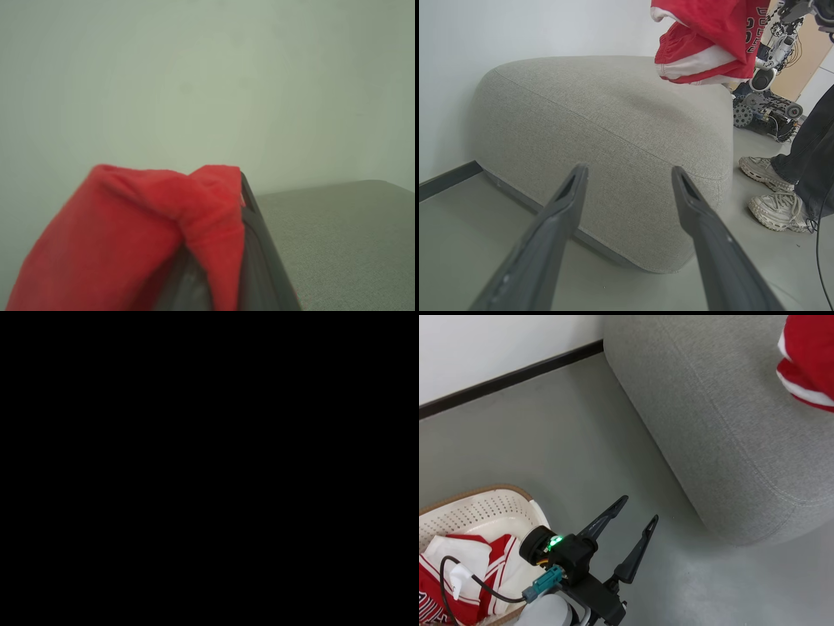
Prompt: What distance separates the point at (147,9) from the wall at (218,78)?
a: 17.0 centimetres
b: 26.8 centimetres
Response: a: 17.0 centimetres

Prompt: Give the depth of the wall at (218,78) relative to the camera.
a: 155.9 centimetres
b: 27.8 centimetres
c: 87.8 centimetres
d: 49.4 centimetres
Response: d: 49.4 centimetres

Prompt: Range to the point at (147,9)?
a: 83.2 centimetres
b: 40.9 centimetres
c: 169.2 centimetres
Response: b: 40.9 centimetres

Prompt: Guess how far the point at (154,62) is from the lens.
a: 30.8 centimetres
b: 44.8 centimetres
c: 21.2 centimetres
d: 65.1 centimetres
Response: b: 44.8 centimetres

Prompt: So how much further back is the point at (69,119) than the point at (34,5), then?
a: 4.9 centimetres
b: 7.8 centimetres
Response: b: 7.8 centimetres

